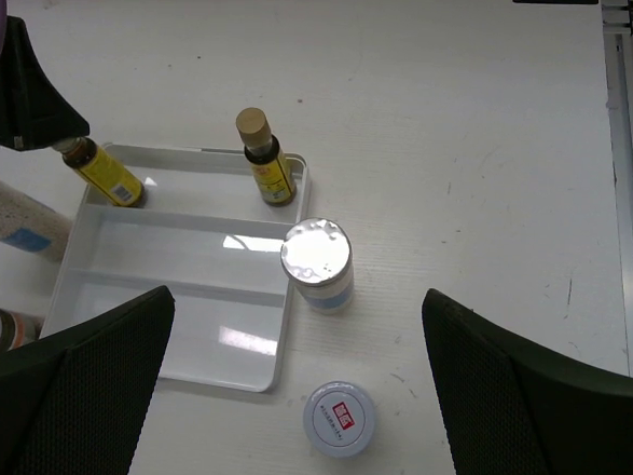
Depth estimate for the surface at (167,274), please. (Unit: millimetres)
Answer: 507
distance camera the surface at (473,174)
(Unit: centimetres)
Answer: 51.3
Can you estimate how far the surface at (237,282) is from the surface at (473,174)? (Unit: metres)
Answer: 0.311
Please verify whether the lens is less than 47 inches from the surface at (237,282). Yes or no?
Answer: yes
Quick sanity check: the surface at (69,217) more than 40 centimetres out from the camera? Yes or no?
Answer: yes
